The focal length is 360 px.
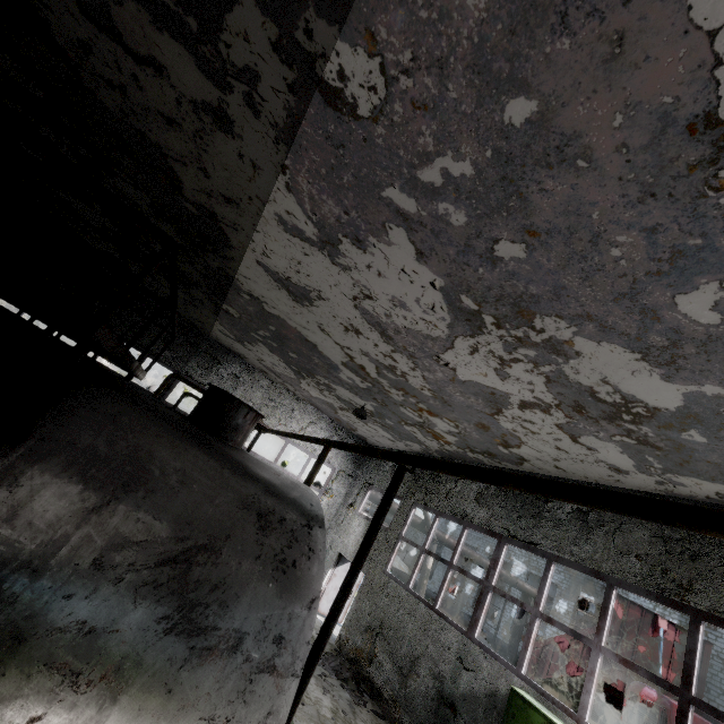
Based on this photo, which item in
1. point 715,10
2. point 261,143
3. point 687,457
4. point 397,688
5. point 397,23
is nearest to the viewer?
point 715,10

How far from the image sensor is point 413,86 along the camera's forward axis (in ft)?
10.0

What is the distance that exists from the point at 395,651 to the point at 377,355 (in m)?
8.21

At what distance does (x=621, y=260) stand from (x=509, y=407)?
423 centimetres

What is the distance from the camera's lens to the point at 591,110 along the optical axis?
262cm

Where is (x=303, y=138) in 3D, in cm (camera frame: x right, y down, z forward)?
(-66, -252, 408)

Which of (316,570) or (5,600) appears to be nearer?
(5,600)

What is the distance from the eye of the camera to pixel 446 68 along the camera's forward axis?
2.84m

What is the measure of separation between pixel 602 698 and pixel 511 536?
32.5ft

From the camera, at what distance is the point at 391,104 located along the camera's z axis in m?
3.28

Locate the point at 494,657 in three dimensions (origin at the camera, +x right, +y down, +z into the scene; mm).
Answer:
(2886, 6423, 7859)

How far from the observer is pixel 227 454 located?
146 inches

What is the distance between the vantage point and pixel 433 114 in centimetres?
318

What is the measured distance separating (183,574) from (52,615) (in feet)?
2.34

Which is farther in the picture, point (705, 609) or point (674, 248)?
point (705, 609)

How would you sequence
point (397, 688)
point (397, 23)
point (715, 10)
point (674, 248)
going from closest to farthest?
point (715, 10), point (397, 23), point (674, 248), point (397, 688)

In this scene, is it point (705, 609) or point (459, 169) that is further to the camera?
point (705, 609)

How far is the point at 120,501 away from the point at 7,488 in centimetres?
62

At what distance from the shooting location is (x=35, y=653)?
2.04 meters

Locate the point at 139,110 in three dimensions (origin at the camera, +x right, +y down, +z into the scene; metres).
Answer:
(-3.10, -3.51, 5.04)

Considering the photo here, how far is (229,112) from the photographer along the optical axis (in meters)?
4.29

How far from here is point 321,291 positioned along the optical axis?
693 centimetres

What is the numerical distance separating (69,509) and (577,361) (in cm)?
567
